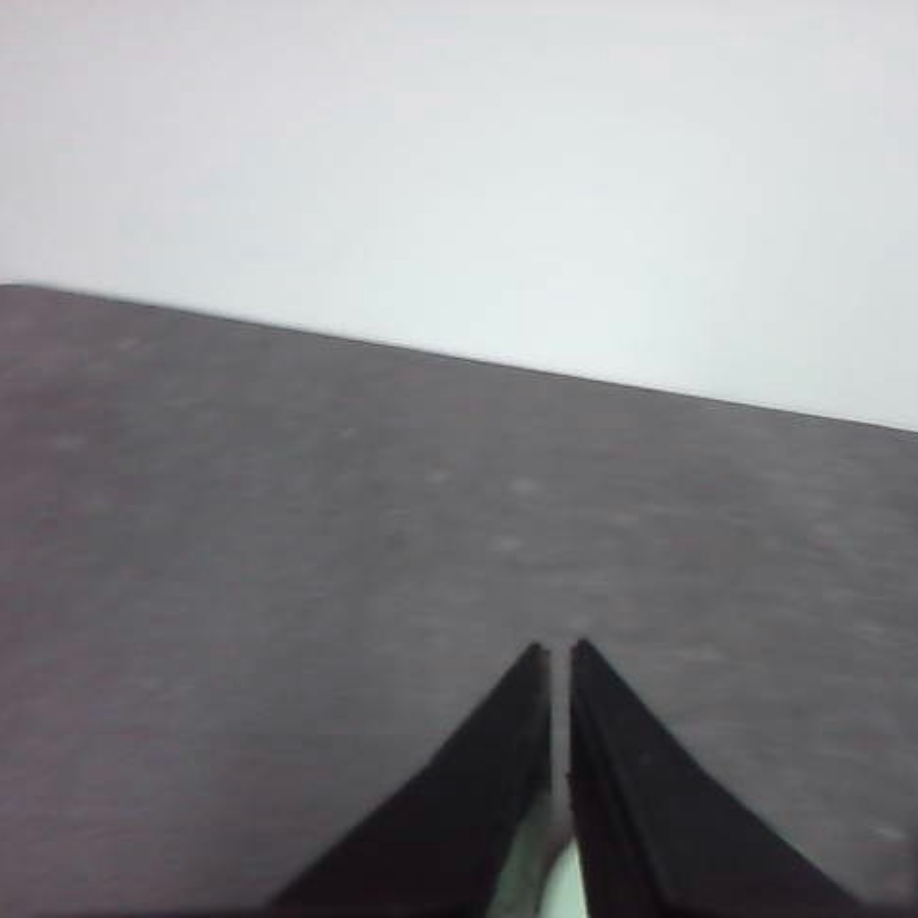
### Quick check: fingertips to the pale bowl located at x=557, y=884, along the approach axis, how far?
Still 19 cm.

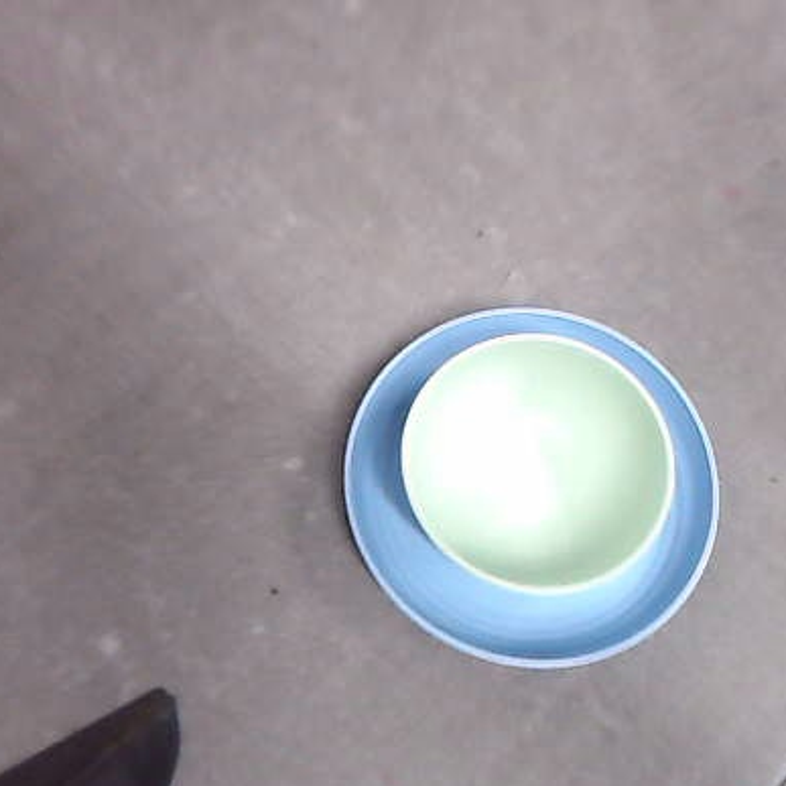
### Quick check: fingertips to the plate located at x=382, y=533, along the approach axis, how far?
Still 34 cm.

